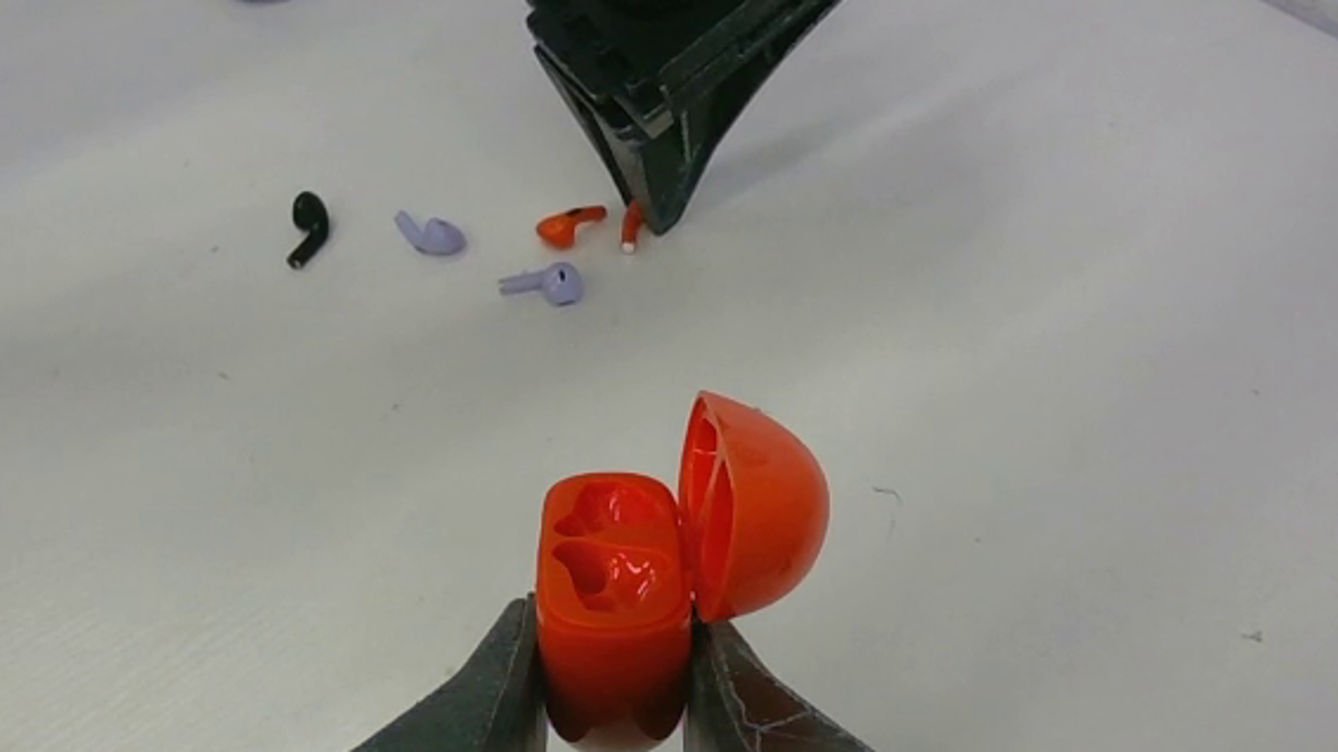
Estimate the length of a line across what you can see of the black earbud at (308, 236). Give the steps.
True size ≈ 3.0 cm
Endpoints: (306, 262), (314, 192)
Apparent size = √((314 − 306)² + (262 − 192)²) = 70 px
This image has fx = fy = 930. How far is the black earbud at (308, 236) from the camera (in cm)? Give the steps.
Depth = focal length × true size / apparent size = 930 × 3.0 / 70 = 39.9 cm
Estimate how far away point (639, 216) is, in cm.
37.9
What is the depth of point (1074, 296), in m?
0.373
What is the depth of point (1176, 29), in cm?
47.2
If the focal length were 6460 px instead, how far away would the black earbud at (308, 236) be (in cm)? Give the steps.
Depth = focal length × true size / apparent size = 6460 × 3.0 / 70 = 276.9 cm
